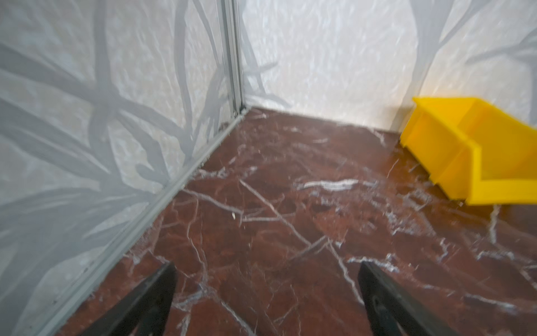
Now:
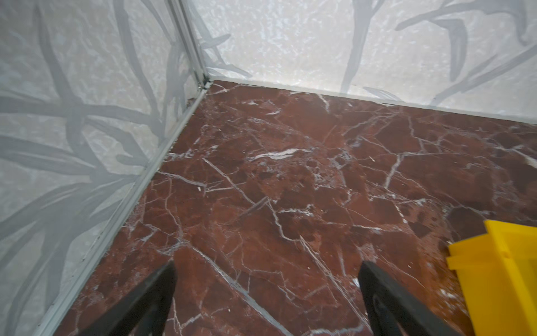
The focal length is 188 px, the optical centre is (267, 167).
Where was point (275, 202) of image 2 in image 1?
[339, 244]
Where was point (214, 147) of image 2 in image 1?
[253, 168]
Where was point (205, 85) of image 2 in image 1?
[242, 111]
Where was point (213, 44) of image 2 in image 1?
[257, 72]
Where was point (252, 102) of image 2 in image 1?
[294, 129]
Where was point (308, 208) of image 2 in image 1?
[389, 260]
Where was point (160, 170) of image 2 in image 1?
[186, 188]
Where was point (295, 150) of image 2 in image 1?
[354, 182]
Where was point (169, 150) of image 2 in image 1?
[198, 168]
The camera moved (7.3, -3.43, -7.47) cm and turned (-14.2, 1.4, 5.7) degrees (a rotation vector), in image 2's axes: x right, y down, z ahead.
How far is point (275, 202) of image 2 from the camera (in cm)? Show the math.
Same point in image 1: (339, 244)
Lens distortion: small
Corrected for the turn = (339, 244) rotated by (14.2, -1.4, -5.7) degrees = (334, 187)
Shift in x = 334 - 275 = 59 px
Pixels from centre = 334 - 267 = 67 px
Depth = (focal length * move right - pixels from centre * move ahead) / shift = (188 * 7.3 - 67 * (-7.47)) / 59 = (1372.4 - (-500.49)) / 59 = 1872.89 / 59 = 31.7 cm
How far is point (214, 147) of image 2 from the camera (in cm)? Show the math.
Same point in image 1: (253, 168)
Lens distortion: small
Corrected for the turn = (253, 168) rotated by (14.2, -1.4, -5.7) degrees = (246, 122)
Shift in x = 246 - 214 = 32 px
Pixels from centre = 246 - 267 = -21 px
Depth = (focal length * move right - pixels from centre * move ahead) / shift = (188 * 7.3 - (-21) * (-7.47)) / 32 = (1372.4 - 156.87) / 32 = 1215.53 / 32 = 38.0 cm
